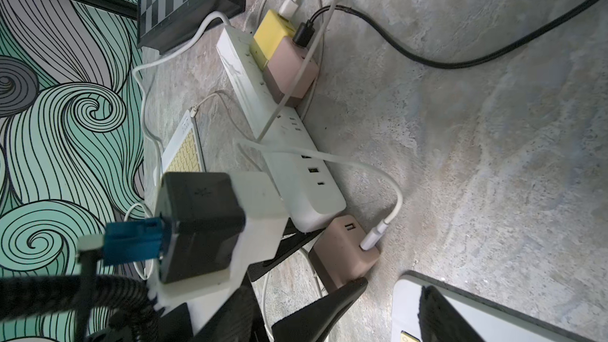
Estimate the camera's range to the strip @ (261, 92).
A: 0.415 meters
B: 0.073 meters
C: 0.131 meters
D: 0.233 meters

D

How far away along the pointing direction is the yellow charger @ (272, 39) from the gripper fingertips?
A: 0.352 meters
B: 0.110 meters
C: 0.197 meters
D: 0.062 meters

C

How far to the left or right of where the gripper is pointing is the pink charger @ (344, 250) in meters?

right: 0.009 meters

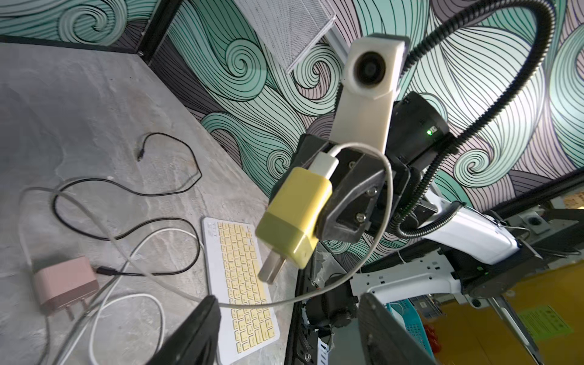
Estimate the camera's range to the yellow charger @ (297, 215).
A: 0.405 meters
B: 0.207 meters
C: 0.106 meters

C

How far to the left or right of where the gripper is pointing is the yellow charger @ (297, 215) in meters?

right: 0.005 meters

